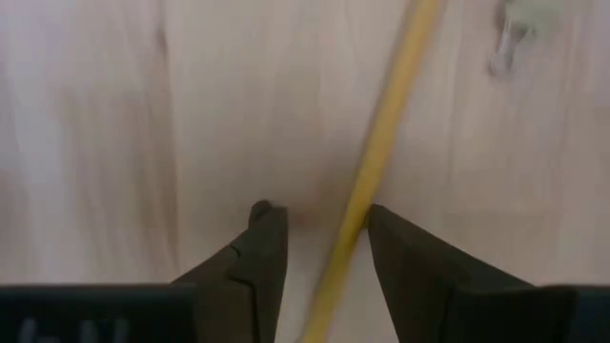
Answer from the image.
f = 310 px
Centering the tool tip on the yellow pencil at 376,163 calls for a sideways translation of 0.013 meters to the right.
